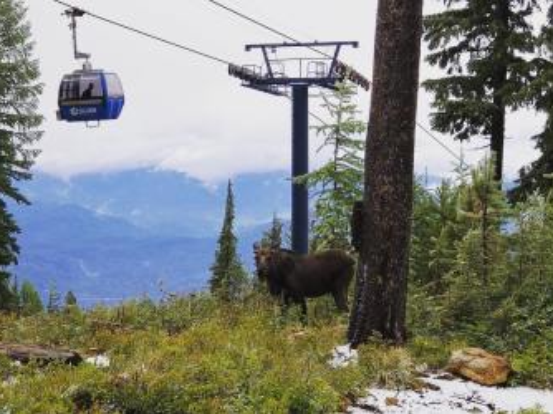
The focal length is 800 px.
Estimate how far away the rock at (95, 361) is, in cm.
879.3
